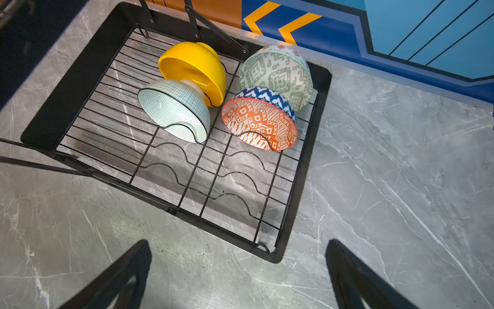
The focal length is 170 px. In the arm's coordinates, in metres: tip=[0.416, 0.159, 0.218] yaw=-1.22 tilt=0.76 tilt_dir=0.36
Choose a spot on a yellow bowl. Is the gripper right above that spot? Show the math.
Yellow bowl: pixel (191, 61)
Spot straight below the gripper: (241, 219)
Offset right in the picture ≈ -0.065 m
Offset up in the picture ≈ 0.195 m
Picture right, in the arm's axes = (cos(yaw), sin(yaw)) = (cos(-1.22), sin(-1.22)) = (0.344, -0.939)
Picture up, in the arm's axes = (-sin(yaw), cos(yaw)) = (0.939, 0.344)
Move = offset right · picture right + offset up · picture up = -0.065 · (0.344, -0.939) + 0.195 · (0.939, 0.344) = (0.161, 0.128) m
New position = tip + move = (0.416, 0.159) + (0.161, 0.128) = (0.577, 0.287) m
Distance to move = √(0.161² + 0.128²) = 0.206 m
Lined up (within 0.02 m)? 0.206 ≥ 0.02, so no
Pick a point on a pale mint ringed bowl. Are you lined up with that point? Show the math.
Pale mint ringed bowl: pixel (170, 108)
Spot straight below the gripper: (241, 219)
Offset right in the picture ≈ -0.123 m
Offset up in the picture ≈ 0.174 m
Picture right, in the arm's axes = (cos(yaw), sin(yaw)) = (cos(-1.22), sin(-1.22)) = (0.344, -0.939)
Picture up, in the arm's axes = (-sin(yaw), cos(yaw)) = (0.939, 0.344)
Move = offset right · picture right + offset up · picture up = -0.123 · (0.344, -0.939) + 0.174 · (0.939, 0.344) = (0.121, 0.175) m
New position = tip + move = (0.416, 0.159) + (0.121, 0.175) = (0.537, 0.334) m
Distance to move = √(0.121² + 0.175²) = 0.213 m
Lined up (within 0.02 m)? 0.213 ≥ 0.02, so no
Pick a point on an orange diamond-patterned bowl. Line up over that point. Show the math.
Orange diamond-patterned bowl: pixel (254, 120)
Spot straight below the gripper: (241, 219)
Offset right in the picture ≈ 0.025 m
Offset up in the picture ≈ 0.156 m
Picture right, in the arm's axes = (cos(yaw), sin(yaw)) = (cos(-1.22), sin(-1.22)) = (0.344, -0.939)
Picture up, in the arm's axes = (-sin(yaw), cos(yaw)) = (0.939, 0.344)
Move = offset right · picture right + offset up · picture up = 0.025 · (0.344, -0.939) + 0.156 · (0.939, 0.344) = (0.155, 0.030) m
New position = tip + move = (0.416, 0.159) + (0.155, 0.030) = (0.571, 0.189) m
Distance to move = √(0.155² + 0.030²) = 0.158 m
Lined up already (within 0.02 m)? 0.158 ≥ 0.02, so no
